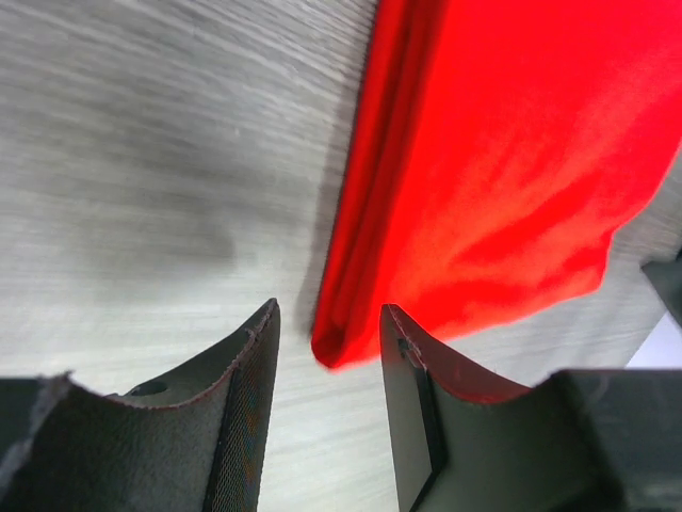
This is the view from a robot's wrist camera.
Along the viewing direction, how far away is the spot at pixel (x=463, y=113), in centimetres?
15.5 cm
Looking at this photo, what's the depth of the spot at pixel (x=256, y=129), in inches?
5.4 in
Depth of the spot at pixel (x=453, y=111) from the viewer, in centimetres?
15.1 cm
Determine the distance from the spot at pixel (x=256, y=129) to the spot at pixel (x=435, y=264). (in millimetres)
97 mm
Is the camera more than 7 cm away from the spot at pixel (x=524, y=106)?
Yes
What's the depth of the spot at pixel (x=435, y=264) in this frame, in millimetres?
188 mm
